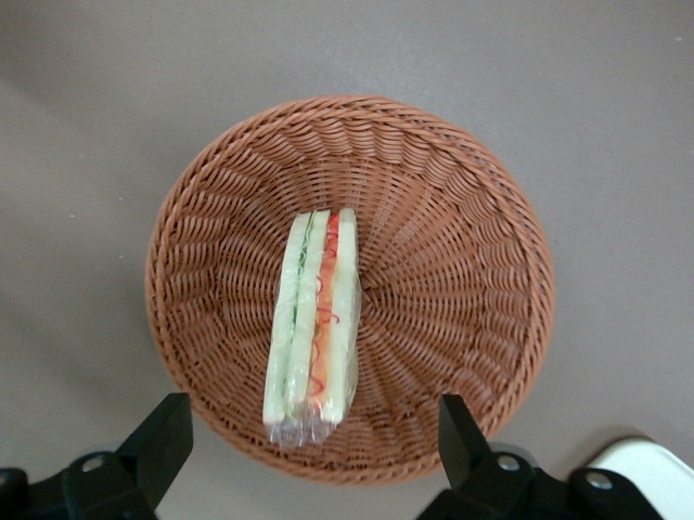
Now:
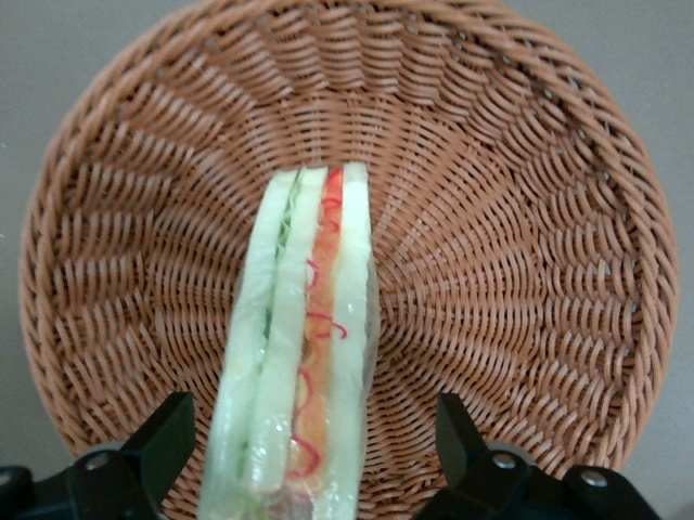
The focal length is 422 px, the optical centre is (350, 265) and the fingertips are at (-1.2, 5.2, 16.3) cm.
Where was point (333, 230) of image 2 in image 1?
[332, 255]
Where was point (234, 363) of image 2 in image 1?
[277, 338]
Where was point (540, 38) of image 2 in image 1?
[460, 135]
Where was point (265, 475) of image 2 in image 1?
[295, 394]
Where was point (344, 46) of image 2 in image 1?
[336, 135]
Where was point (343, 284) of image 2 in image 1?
[338, 290]
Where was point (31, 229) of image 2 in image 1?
[152, 258]
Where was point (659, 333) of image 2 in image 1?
[543, 314]
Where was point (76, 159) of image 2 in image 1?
[176, 217]
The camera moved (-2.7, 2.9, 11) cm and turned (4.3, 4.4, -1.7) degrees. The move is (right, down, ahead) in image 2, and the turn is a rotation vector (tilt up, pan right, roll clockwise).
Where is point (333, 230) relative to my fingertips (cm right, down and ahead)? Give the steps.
In image 1: (332, 255)
Lens distortion: small
Without the rotation = (332, 255) rotated by (-4.3, -4.4, 1.7) degrees = (299, 286)
Disparity in y = 286 - 230 = 56 px
Pixels from centre = 286 - 265 = 21 px
Depth = (focal length * move down - pixels from centre * move ahead) / disparity = (422 * 2.9 - 21 * 11) / 56 = (1223.8 - 231) / 56 = 992.8 / 56 = 17.7 cm
Right of the camera = (x - centre x) * depth / focal length = (333 - 350) * 17.7 / 422 = -0.7 cm
Down from the camera = (y - centre y) * depth / focal length = (230 - 265) * 17.7 / 422 = -1.5 cm
From the fingertips = (right, down, depth) - fingertips = (-0.7, -1.5, 17.7) - (-1.2, 5.2, 16.3) = (0.5, -6.7, 1.4) cm
Between the fingers? no
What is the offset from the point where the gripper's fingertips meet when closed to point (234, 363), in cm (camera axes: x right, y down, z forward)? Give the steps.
In image 1: (277, 338)
Lens distortion: small
Without the rotation = (277, 338) rotated by (-4.3, -4.4, 1.7) degrees = (239, 370)
Disparity in y = 370 - 363 = 7 px, too small to triangulate
Depth ≈ 14.7 cm
Right of the camera = (x - centre x) * depth / focal length = (234 - 350) * 14.7 / 422 = -4.0 cm
Down from the camera = (y - centre y) * depth / focal length = (363 - 265) * 14.7 / 422 = 3.4 cm
From the fingertips = (right, down, depth) - fingertips = (-4.0, 3.4, 14.7) - (-1.2, 5.2, 16.3) = (-2.8, -1.8, -1.6) cm
Between the fingers? no
